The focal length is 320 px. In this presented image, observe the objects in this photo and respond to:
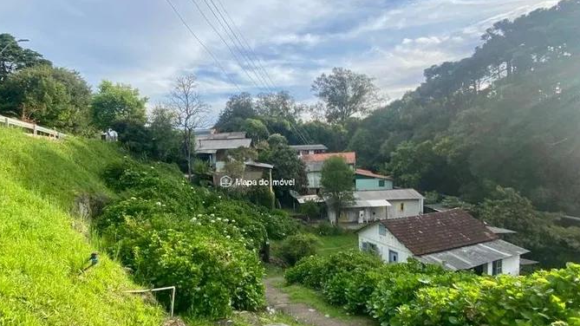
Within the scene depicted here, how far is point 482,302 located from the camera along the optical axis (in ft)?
11.1

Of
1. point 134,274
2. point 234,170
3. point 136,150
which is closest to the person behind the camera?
point 134,274

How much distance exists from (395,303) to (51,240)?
4.63 meters

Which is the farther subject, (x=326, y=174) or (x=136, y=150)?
(x=326, y=174)

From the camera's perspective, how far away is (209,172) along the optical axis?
20.9m

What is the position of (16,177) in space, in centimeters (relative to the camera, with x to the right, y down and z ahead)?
(-516, 26, 559)

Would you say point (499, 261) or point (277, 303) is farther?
point (499, 261)

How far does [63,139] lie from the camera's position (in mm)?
11303

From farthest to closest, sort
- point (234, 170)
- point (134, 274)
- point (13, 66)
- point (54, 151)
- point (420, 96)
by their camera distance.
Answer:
point (420, 96) > point (13, 66) > point (234, 170) > point (54, 151) > point (134, 274)

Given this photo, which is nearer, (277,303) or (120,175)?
(277,303)

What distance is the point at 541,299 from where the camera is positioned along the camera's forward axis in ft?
9.68

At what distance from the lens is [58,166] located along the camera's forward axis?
7789 millimetres

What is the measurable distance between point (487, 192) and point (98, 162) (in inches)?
1047

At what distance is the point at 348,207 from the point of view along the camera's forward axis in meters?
24.4

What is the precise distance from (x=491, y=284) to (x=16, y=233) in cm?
508

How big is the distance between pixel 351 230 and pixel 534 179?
13202 millimetres

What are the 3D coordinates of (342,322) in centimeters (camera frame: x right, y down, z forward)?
(89, 278, 562)

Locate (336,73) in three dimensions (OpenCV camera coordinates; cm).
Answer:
(673, -1334, 5051)

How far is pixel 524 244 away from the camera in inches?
714

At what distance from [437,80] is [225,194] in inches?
1219

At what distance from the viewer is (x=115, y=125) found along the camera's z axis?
16.7 meters

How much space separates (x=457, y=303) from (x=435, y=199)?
28425 mm

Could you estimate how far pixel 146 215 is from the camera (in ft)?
23.2
